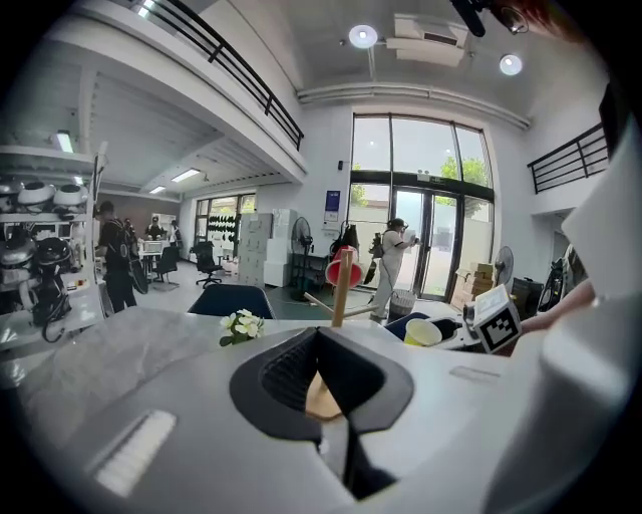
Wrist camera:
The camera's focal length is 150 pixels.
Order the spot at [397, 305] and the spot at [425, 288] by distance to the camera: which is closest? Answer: the spot at [397, 305]
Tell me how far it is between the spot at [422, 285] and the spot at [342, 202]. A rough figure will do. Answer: 2.6 m
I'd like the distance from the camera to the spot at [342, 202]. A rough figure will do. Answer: 3.1 m
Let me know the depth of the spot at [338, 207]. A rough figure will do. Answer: 3.2 m
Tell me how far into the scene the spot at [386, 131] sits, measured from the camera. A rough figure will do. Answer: 2.9 m
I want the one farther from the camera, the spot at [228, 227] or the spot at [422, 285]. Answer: the spot at [228, 227]
